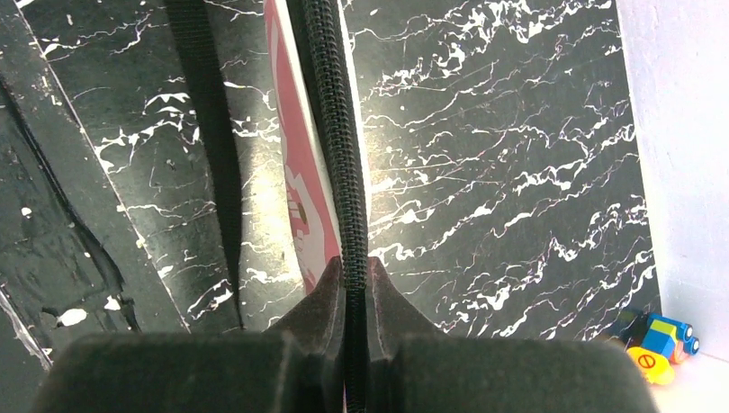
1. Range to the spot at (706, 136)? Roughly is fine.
56 centimeters
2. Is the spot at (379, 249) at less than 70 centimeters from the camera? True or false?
true
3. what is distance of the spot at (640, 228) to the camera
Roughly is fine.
66 centimeters
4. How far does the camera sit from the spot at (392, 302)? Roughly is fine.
9 centimeters
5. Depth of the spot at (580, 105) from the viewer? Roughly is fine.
56 centimeters
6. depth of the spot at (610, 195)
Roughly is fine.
61 centimeters
